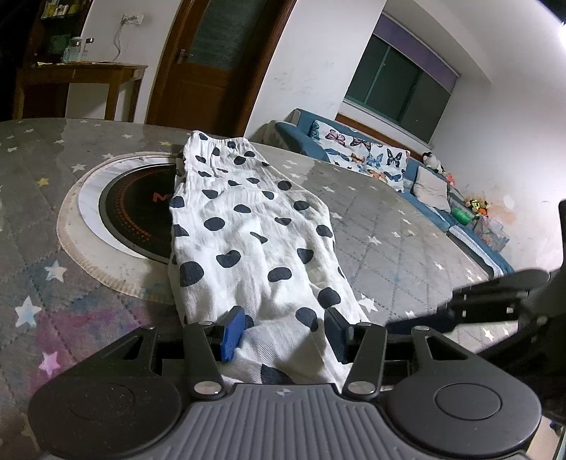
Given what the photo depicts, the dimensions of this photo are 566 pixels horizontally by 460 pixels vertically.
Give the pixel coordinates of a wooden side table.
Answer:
(88,74)

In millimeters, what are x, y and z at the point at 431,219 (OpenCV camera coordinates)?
(1402, -286, 2240)

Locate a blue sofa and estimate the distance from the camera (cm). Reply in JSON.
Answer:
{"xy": [389, 166], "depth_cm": 241.9}

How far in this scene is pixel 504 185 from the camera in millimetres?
2270

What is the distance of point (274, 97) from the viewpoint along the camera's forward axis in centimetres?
203.2

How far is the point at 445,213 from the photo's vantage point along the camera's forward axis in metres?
2.60

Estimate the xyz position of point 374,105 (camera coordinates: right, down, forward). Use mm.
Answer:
(1164, -1869, 2932)

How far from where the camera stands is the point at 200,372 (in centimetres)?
6.6

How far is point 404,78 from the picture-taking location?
8.910 ft

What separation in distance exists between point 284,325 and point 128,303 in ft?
0.36

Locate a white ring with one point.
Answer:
(90, 203)

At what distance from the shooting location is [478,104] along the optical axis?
8.178ft

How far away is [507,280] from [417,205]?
8.370ft

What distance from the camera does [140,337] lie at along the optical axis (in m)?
0.09

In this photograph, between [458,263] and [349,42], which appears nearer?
[458,263]

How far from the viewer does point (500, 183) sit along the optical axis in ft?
7.60

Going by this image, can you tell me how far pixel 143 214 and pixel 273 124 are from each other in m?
2.05

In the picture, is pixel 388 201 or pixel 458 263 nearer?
pixel 458 263

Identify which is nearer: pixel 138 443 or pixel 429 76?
pixel 138 443

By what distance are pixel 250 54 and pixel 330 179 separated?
2.13 meters
